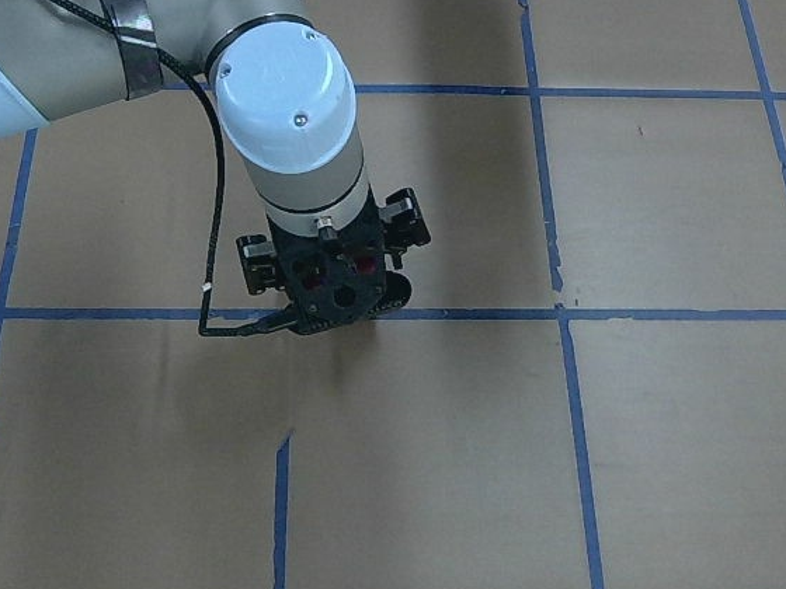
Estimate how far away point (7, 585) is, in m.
0.74
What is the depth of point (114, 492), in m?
0.77
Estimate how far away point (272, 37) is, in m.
0.55
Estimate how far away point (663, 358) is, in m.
0.85
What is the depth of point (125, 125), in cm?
94.1
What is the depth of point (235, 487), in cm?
77.5
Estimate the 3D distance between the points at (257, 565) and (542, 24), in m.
0.60
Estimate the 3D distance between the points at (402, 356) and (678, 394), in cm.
23.7
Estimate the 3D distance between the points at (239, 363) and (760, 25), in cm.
64.9
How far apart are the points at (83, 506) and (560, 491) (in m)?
0.38
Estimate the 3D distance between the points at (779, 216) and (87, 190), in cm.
64.9
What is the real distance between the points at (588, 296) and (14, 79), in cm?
53.0
